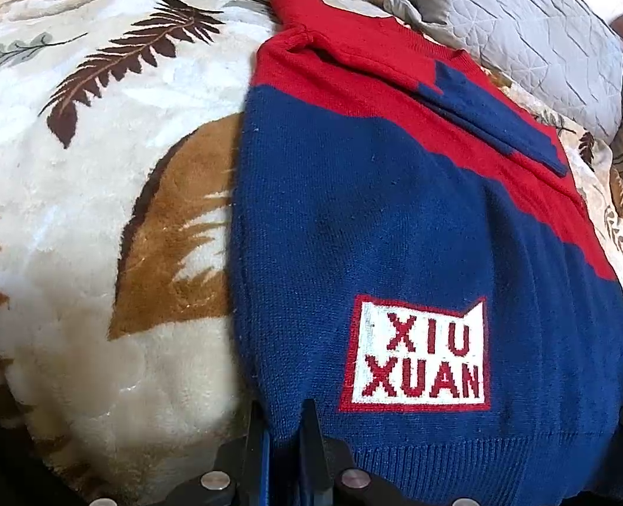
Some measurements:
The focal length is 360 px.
From the camera, how far is the leaf-patterned fleece blanket near (x=14, y=147) in mm? Format: JSON

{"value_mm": 116}

between the red-and-blue knitted sweater near (x=397, y=218) and the spot at (x=501, y=113) which is further from camera
Format: JSON

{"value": "spot at (x=501, y=113)"}

depth from camera for the spot at (x=500, y=185)
(in mm) Format: JSON

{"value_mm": 251}

Give me the range from the camera to the spot at (x=230, y=185). (in mm) Format: JSON

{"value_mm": 151}

